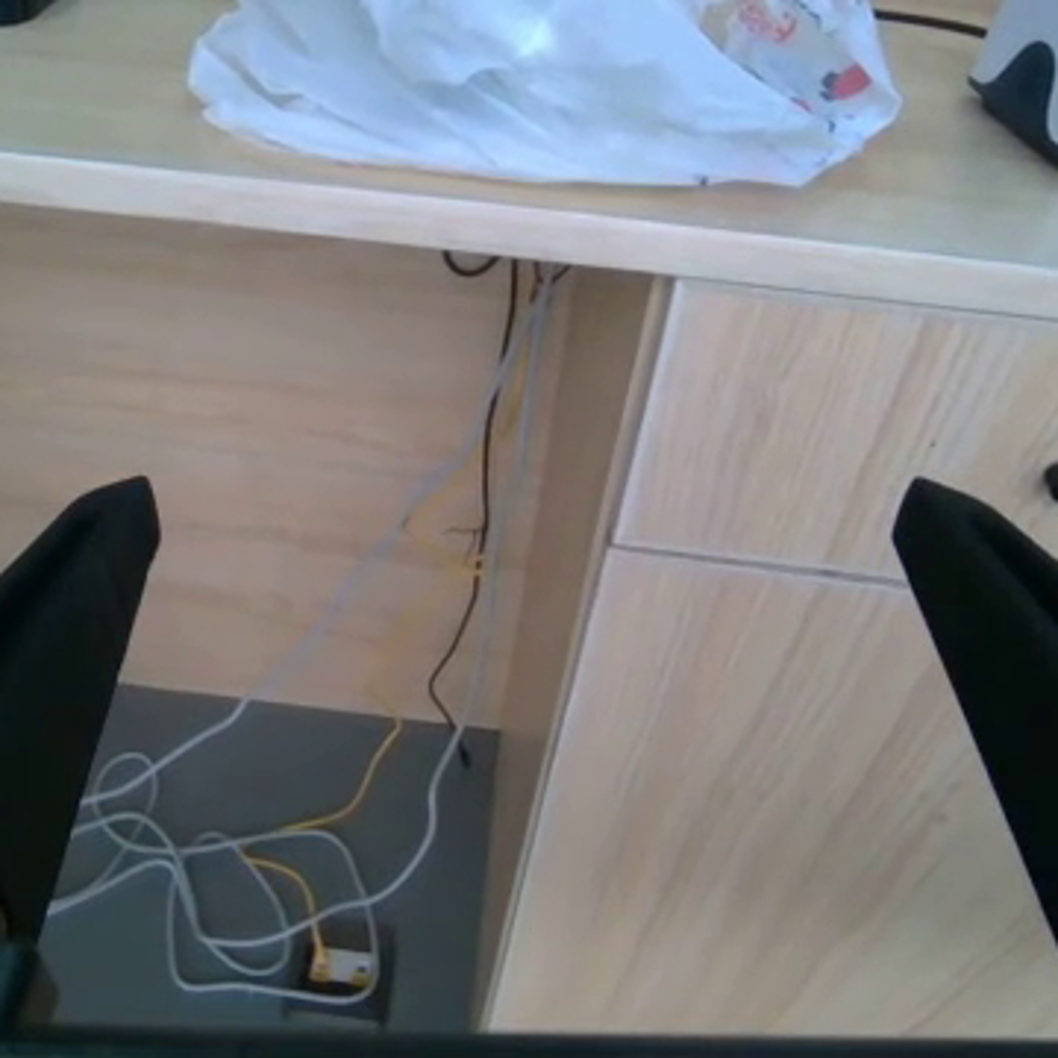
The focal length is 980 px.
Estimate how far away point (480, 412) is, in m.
0.95
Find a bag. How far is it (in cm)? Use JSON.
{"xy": [518, 89], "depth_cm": 29.6}
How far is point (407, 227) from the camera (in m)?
0.31
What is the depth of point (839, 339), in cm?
33.6
